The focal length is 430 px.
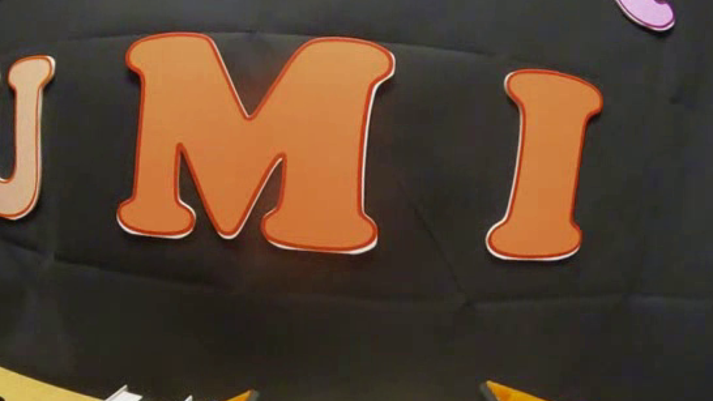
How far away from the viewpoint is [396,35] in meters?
0.482

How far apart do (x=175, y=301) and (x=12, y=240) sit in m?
0.316

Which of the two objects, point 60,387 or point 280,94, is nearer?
point 280,94

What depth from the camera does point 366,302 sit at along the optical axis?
547 mm

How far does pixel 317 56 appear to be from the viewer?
0.479 meters

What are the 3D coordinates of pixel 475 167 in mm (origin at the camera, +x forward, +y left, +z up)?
(508, -150, 47)

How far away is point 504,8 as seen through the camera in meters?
0.480

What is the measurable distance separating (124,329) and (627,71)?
88.4 centimetres

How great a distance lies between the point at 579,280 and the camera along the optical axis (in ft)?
1.754

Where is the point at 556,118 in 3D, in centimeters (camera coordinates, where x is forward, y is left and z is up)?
(49.7, -26.4, 12.4)

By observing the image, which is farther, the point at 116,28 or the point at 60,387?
the point at 60,387

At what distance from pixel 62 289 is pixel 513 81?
753 millimetres

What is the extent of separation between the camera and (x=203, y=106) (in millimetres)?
487

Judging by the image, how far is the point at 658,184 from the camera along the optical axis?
0.516m

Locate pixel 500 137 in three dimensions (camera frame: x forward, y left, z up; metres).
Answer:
(0.503, -0.183, 0.091)

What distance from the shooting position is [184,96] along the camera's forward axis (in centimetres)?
48.5

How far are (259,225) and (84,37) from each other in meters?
0.418

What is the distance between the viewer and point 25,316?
536 millimetres

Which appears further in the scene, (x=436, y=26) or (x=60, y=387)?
(x=60, y=387)

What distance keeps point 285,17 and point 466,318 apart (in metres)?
0.514

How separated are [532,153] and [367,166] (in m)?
0.215
